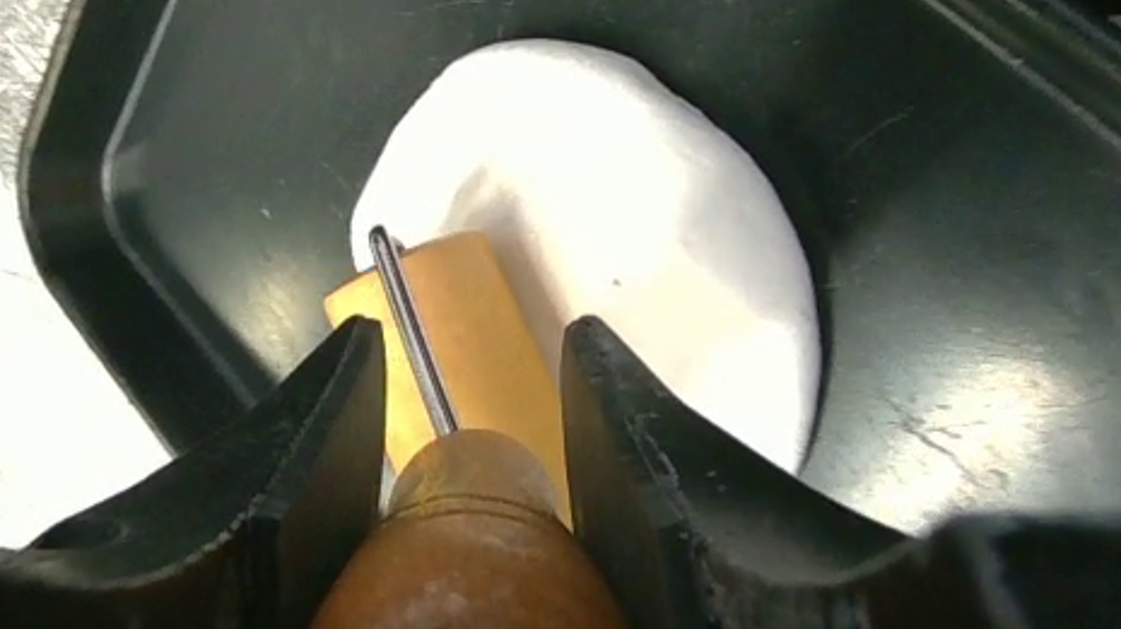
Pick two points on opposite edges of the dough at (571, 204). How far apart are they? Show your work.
Physical size ≈ 10.9 cm
Opposite edges: (403, 119), (816, 328)
Size in pixels = √((816 − 403)² + (328 − 119)²) = 463 px
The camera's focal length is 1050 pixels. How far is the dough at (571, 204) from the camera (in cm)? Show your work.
Distance from the camera = focal length × physical size / size in pixels = 1050 × 10.9 / 463 = 24.7 cm
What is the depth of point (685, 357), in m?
0.222
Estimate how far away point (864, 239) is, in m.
0.210
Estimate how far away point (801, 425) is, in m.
0.216
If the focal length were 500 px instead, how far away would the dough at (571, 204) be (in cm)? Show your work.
Distance from the camera = focal length × physical size / size in pixels = 500 × 10.9 / 463 = 11.8 cm
